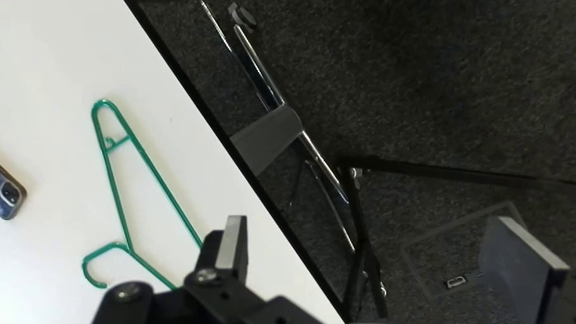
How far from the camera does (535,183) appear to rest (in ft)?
3.819

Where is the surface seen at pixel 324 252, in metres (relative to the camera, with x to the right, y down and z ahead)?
(0.119, 0.295, 1.403)

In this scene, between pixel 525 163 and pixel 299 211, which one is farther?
pixel 299 211

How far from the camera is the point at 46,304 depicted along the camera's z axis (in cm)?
73.7

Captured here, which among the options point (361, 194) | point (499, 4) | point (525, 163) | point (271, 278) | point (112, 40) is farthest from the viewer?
point (361, 194)

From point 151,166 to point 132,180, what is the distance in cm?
4.4

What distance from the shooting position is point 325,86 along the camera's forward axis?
49.39 inches

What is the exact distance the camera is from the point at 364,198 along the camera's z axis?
1321 mm

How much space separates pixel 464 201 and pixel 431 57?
0.416 m

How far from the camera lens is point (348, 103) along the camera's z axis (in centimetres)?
125.2

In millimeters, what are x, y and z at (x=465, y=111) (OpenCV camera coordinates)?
(478, -135, 1180)

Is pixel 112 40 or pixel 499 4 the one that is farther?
pixel 499 4

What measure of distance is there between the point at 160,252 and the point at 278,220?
0.196 metres

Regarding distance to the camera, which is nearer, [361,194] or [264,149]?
[264,149]

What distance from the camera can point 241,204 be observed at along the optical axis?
1.885 feet

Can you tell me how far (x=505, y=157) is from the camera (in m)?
1.187

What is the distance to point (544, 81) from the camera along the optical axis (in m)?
1.114

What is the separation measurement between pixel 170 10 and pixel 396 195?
876 millimetres

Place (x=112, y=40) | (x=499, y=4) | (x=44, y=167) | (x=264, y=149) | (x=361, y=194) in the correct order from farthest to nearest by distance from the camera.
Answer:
(x=361, y=194) → (x=499, y=4) → (x=264, y=149) → (x=44, y=167) → (x=112, y=40)

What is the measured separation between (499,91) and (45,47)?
3.421 feet

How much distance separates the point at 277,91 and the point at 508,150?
64.1 cm

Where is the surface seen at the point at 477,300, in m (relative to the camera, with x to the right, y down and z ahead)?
(0.580, 0.424, 1.323)

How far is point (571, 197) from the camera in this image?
117.5 centimetres
